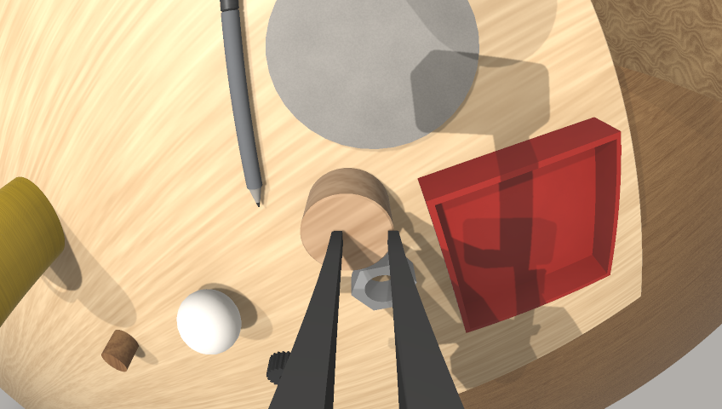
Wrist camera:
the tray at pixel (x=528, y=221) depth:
172 mm
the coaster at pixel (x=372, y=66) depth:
130 mm
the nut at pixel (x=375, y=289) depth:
189 mm
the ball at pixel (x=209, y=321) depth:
169 mm
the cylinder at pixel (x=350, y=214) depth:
139 mm
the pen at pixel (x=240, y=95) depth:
132 mm
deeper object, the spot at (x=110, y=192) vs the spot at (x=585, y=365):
The spot at (x=585, y=365)
